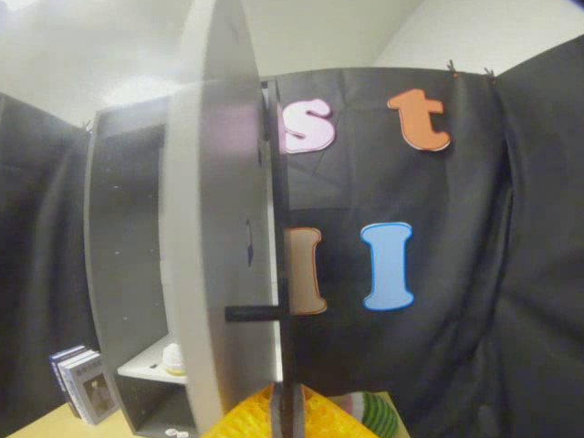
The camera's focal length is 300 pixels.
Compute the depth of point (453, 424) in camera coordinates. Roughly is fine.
The depth is 768 millimetres.
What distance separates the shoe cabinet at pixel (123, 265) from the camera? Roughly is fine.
It's roughly 569 millimetres from the lens.
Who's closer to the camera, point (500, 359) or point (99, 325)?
Looks like point (99, 325).
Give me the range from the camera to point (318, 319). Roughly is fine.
Roughly 901 millimetres from the viewpoint.
